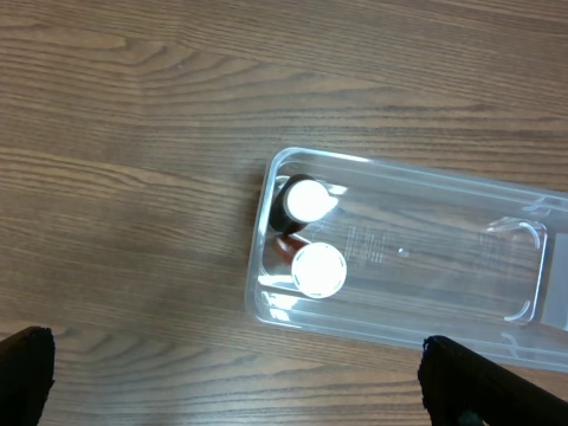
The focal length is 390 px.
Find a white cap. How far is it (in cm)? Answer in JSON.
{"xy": [320, 268], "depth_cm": 23.7}
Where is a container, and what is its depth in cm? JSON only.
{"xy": [477, 255], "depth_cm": 38.9}
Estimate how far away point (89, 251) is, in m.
0.367
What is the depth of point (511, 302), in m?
0.392
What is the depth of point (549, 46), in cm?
39.3
